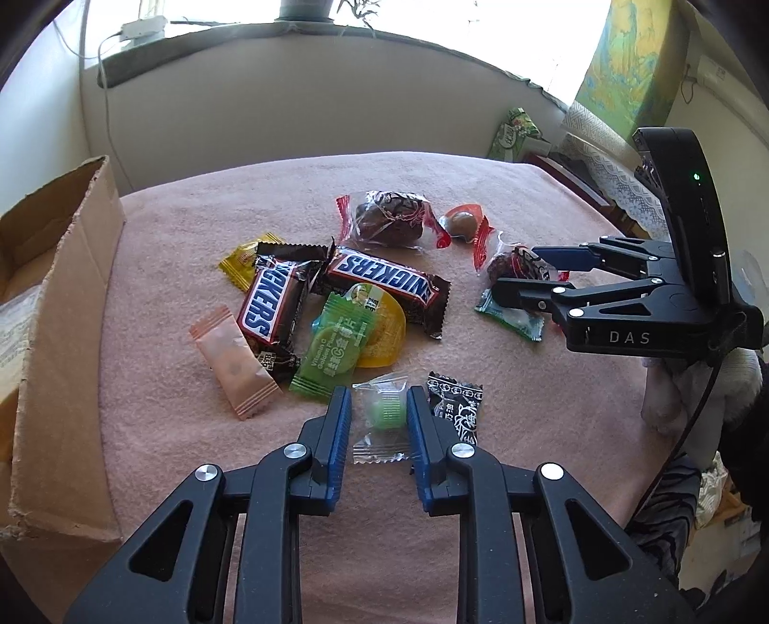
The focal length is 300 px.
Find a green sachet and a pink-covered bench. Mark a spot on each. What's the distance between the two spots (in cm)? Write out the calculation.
Green sachet: pixel (332, 351), depth ≈ 12.7 cm
Pink-covered bench: pixel (529, 408), depth ≈ 13.8 cm
Offset in the image plane ≈ 10.6 cm
Depth offset = 13.8 - 12.7 = 1.1 cm
Distance = √(offset in the image plane² + depth offset²) = √(10.6² + 1.1²) = 10.7 cm
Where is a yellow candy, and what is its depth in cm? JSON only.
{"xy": [245, 262], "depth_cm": 15.5}
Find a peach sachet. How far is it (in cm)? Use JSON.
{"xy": [236, 365], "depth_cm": 11.4}
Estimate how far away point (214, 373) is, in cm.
12.1
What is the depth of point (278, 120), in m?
0.53
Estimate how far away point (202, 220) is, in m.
0.18
